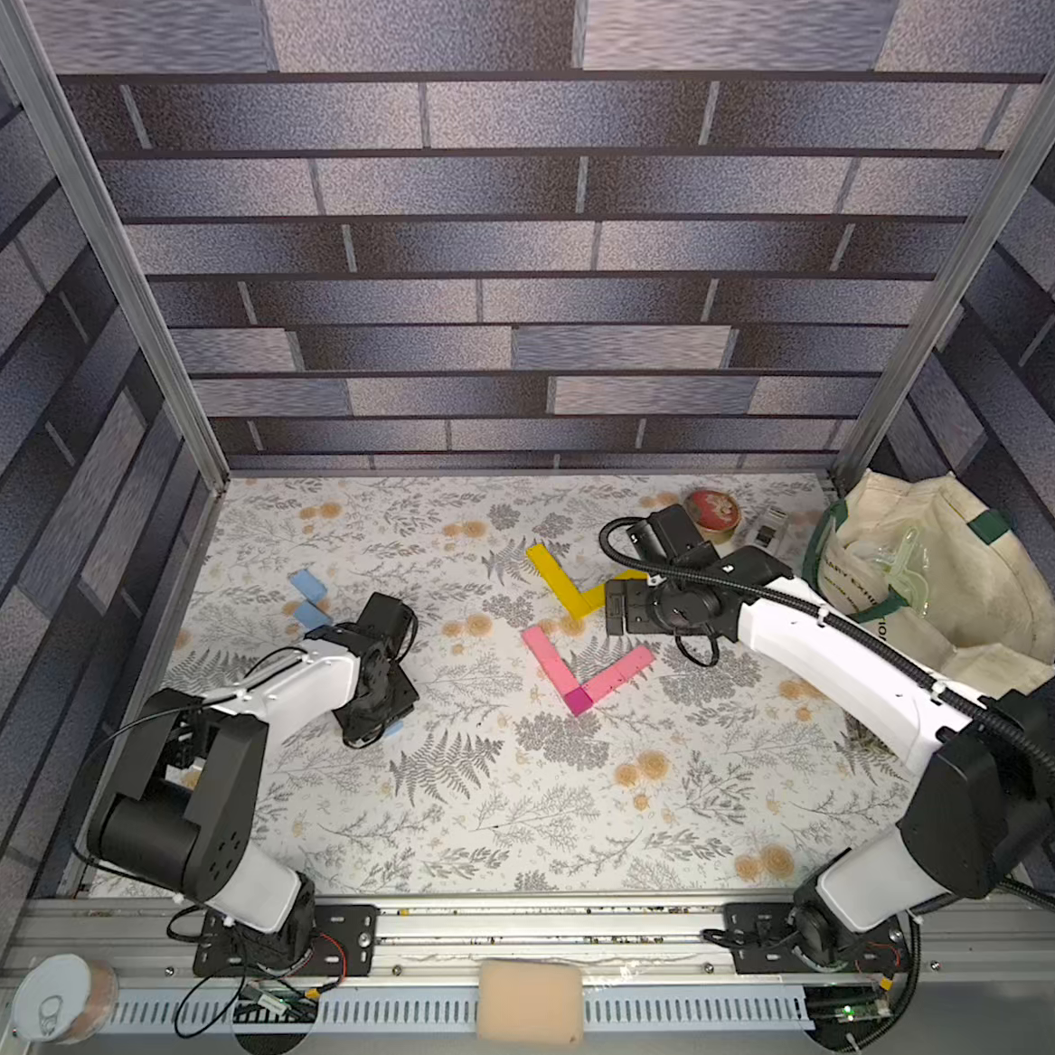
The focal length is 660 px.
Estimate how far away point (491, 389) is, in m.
1.140
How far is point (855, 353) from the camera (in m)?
1.081
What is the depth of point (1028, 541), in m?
0.835
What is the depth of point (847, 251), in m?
0.952
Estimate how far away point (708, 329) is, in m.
1.058
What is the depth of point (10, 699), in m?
0.744
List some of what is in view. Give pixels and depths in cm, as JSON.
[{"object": "pink block two", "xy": [605, 682], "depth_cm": 96.1}, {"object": "magenta small cube", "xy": [579, 700], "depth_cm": 94.2}, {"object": "yellow block", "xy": [546, 564], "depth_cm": 109.7}, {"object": "pink block three", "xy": [559, 670], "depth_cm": 97.1}, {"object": "pink block five", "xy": [541, 647], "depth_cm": 100.4}, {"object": "pink block one", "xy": [631, 664], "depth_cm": 98.0}]
